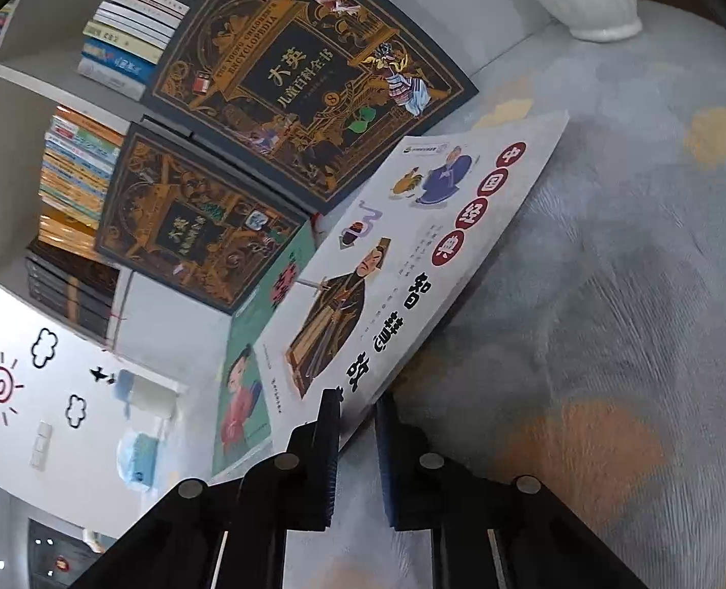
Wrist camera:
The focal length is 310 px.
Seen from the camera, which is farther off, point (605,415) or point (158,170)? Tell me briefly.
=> Point (158,170), it's more distant.
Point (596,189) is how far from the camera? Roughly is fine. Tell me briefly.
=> Maybe 96 millimeters.
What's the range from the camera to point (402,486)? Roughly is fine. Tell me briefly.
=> Approximately 69 millimeters.
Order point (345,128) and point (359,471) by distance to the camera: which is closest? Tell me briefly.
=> Point (359,471).
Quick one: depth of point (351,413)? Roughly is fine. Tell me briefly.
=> It's 130 millimeters away.
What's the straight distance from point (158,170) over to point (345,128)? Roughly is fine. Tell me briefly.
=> Around 198 millimeters.
